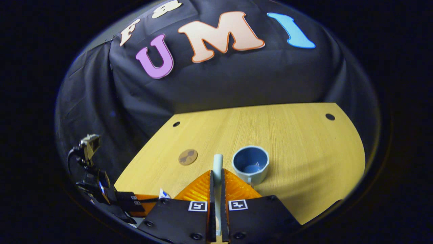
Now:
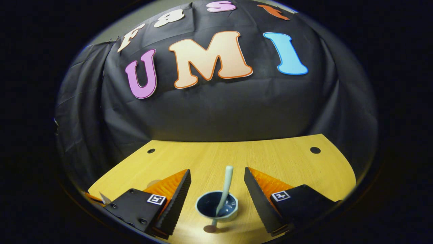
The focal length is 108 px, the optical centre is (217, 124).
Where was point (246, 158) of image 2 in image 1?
[267, 120]
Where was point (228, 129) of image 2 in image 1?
[248, 95]
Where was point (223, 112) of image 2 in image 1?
[242, 80]
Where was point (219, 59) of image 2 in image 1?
[231, 35]
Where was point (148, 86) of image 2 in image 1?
[164, 65]
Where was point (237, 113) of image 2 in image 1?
[255, 80]
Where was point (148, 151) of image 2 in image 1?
[173, 125]
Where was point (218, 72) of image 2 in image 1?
[233, 45]
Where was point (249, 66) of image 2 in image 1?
[260, 39]
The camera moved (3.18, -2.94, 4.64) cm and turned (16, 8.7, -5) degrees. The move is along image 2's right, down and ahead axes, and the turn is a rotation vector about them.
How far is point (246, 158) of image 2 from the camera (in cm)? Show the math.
In image 1: (267, 120)
Lens distortion: too large to triangulate
Depth by eye ~ 40.5 cm
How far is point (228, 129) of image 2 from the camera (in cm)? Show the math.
In image 1: (248, 95)
Lens distortion: too large to triangulate
Depth by eye ~ 52.6 cm
